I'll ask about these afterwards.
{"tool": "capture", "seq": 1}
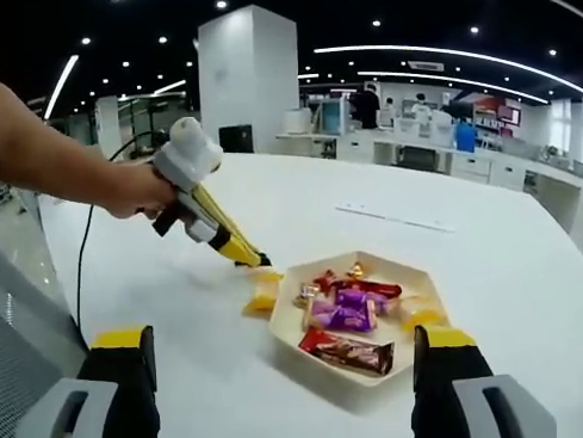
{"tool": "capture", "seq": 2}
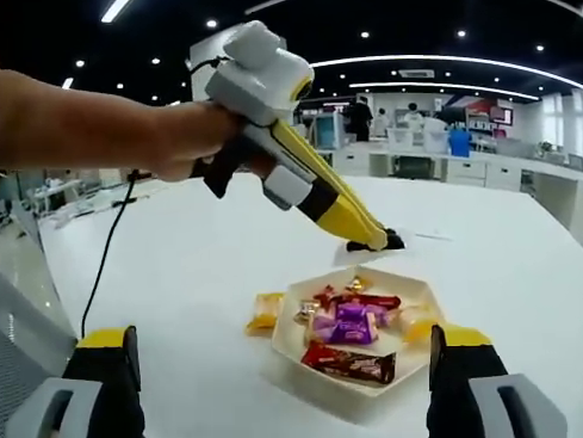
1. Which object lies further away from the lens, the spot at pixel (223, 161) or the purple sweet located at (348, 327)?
The purple sweet located at (348, 327).
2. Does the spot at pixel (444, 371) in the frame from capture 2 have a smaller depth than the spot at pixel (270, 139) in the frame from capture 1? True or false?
True.
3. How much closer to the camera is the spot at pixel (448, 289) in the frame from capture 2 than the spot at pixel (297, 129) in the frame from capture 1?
96.4 inches.
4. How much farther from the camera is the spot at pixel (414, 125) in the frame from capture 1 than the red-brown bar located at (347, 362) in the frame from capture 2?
73.5 inches.
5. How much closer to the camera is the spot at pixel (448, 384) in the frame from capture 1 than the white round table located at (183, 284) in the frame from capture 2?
13.9 inches.
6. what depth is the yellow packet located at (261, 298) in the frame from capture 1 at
11.8 inches.
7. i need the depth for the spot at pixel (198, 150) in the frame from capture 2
7.6 inches.
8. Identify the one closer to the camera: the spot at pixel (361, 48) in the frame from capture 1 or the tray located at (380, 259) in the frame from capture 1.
The tray located at (380, 259) in the frame from capture 1.
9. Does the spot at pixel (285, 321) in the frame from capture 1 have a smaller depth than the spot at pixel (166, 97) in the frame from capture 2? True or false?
True.
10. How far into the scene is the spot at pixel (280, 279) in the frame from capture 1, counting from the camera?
13.1 inches.
